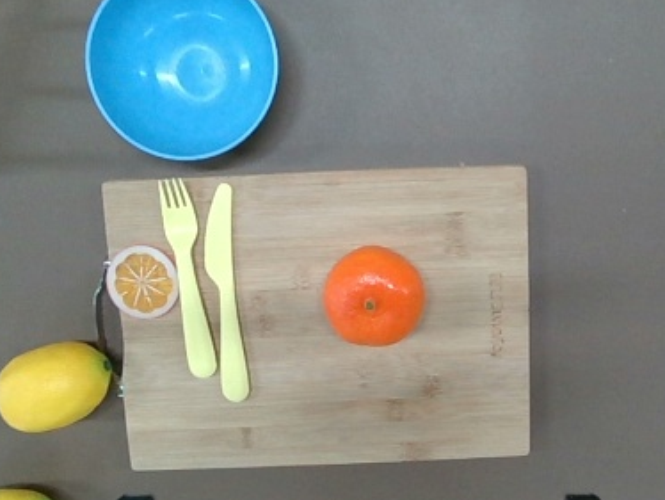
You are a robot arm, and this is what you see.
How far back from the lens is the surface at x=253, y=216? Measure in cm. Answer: Approximately 54.5 cm.
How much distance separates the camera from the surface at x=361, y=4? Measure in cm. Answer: Approximately 52.8 cm.
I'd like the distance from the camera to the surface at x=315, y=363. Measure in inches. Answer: Approximately 22.0 in.
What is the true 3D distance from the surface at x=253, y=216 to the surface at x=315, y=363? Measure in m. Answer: Approximately 0.127 m.
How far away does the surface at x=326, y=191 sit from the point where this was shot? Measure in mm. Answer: Approximately 537 mm.
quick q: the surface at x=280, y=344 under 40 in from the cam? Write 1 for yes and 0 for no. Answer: 1
